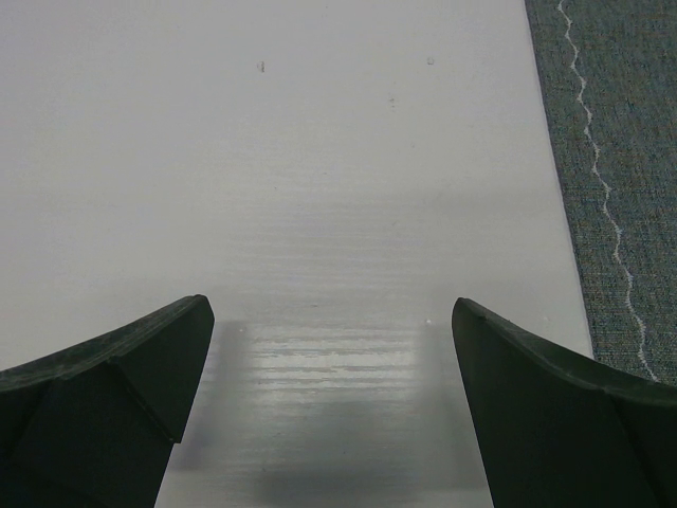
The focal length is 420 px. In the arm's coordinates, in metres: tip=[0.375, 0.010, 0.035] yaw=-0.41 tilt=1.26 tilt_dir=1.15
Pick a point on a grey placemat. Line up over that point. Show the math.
Grey placemat: at (605, 53)
Spot straight below the gripper: (331, 320)
Error right in the picture ≈ 0.152 m
Error up in the picture ≈ 0.152 m
Picture right, in the arm's axes = (cos(yaw), sin(yaw)) = (cos(-0.41), sin(-0.41)) = (0.917, -0.399)
Picture up, in the arm's axes = (-sin(yaw), cos(yaw)) = (0.399, 0.917)
Move = error right × picture right + error up × picture up = 0.152 × (0.917, -0.399) + 0.152 × (0.399, 0.917) = (0.200, 0.079) m
New position = tip + move = (0.375, 0.010) + (0.200, 0.079) = (0.575, 0.089) m
Distance to move = √(0.200² + 0.079²) = 0.215 m
Lined up before moving (within 0.02 m)? 0.215 ≥ 0.02, so no
